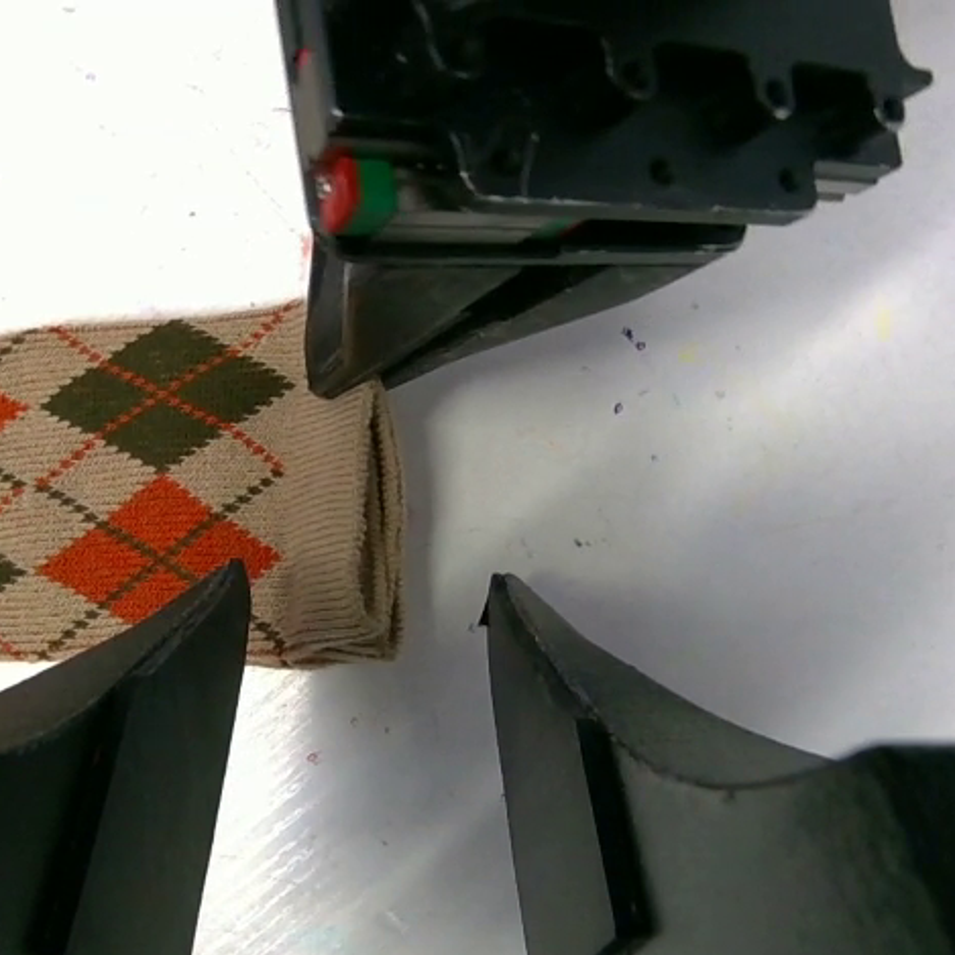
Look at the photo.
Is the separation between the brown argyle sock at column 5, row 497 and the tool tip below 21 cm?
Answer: yes
